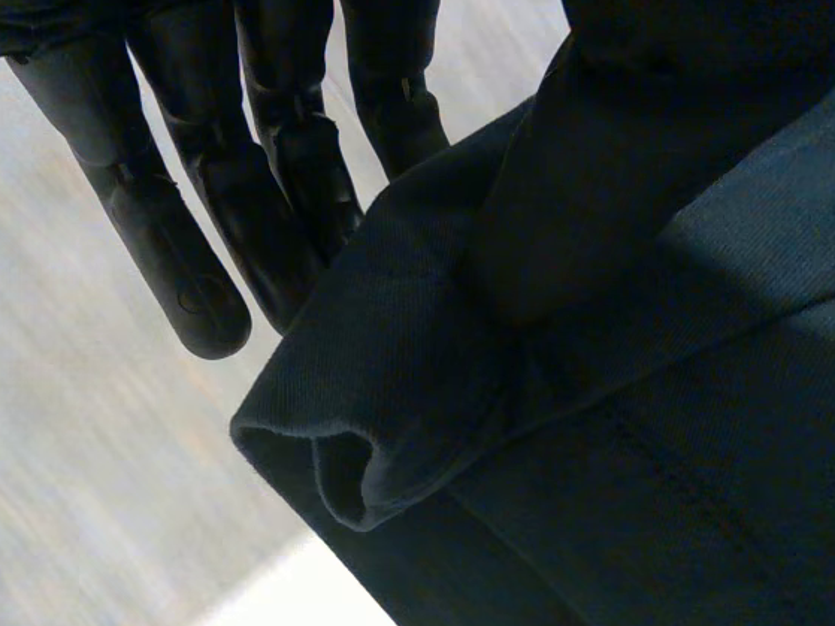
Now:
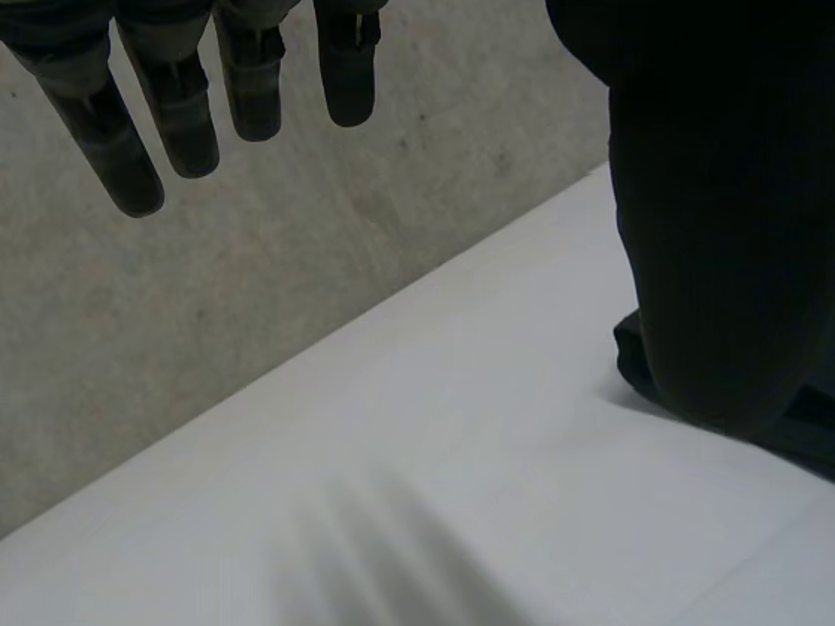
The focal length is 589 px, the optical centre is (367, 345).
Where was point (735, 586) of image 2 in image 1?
out of view
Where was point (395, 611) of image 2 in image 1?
out of view
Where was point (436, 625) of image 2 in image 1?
out of view
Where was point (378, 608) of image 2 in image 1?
out of view
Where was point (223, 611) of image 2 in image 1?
out of view
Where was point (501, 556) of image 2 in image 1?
out of view
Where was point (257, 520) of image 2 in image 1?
out of view
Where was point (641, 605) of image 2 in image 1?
out of view
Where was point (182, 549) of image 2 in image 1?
out of view
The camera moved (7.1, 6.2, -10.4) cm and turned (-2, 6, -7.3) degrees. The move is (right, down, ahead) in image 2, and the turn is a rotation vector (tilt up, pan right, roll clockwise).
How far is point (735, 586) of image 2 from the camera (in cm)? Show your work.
Match in image 1: out of view, so can't triangulate
Estimated depth ≈ 21.6 cm
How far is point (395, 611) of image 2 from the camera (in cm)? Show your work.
Match in image 1: out of view, so can't triangulate
Estimated depth ≈ 28.4 cm
